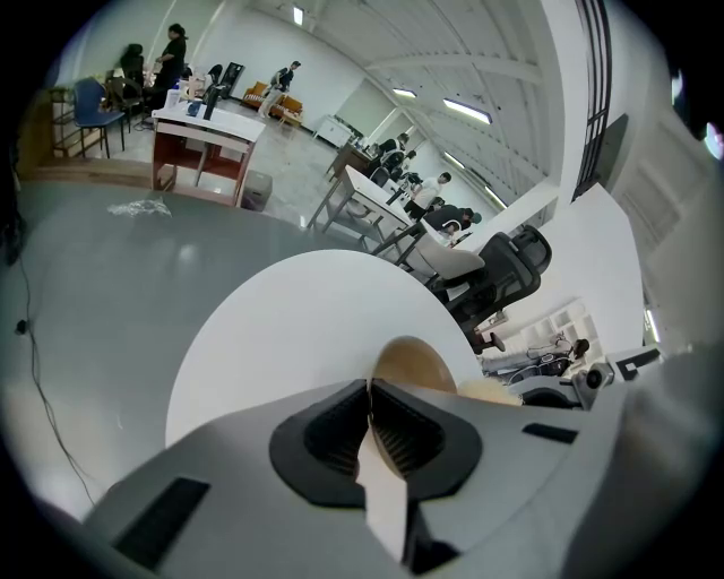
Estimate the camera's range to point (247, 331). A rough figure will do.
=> 12 cm
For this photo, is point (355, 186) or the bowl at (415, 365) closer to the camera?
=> the bowl at (415, 365)
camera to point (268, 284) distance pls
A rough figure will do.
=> 15 cm
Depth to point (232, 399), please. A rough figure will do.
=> 9 cm
